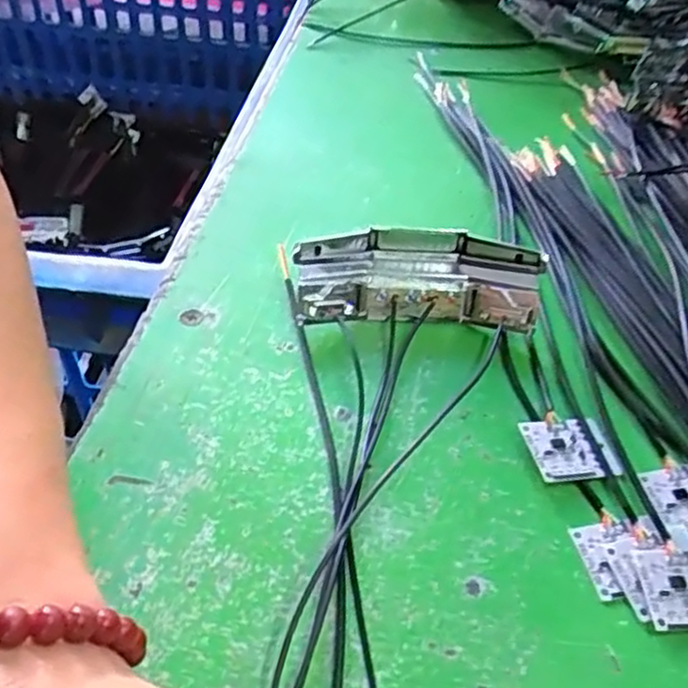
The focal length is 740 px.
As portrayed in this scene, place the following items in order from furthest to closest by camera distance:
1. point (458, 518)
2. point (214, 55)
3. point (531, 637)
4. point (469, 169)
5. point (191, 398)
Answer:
point (214, 55)
point (469, 169)
point (191, 398)
point (458, 518)
point (531, 637)

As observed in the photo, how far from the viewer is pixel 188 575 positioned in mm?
227

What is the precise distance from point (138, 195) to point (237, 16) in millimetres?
285

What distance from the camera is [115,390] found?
0.901 ft

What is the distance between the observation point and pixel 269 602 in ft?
0.730

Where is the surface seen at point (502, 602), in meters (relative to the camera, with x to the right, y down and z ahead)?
(0.049, 0.080, 0.226)

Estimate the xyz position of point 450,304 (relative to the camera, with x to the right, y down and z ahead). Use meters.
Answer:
(0.044, -0.016, 0.303)

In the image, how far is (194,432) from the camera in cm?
26.2

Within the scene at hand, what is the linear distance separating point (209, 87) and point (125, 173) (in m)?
0.168

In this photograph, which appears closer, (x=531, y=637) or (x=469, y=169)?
(x=531, y=637)

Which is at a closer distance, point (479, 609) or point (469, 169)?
point (479, 609)

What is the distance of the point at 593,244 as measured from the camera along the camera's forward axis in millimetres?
346

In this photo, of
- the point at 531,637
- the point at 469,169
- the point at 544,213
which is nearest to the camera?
the point at 531,637

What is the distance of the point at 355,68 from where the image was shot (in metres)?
0.472

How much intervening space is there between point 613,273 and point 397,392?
0.403ft

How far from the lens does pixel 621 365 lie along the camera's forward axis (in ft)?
0.972

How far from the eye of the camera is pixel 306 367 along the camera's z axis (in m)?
0.289

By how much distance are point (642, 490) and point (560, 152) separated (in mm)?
206

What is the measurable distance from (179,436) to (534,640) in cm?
13.4

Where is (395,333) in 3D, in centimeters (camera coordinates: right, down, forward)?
(2.1, -0.4, 30.3)

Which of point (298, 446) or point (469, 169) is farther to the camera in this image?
point (469, 169)

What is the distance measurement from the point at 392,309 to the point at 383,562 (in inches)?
4.37

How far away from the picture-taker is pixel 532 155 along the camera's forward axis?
38.6 cm
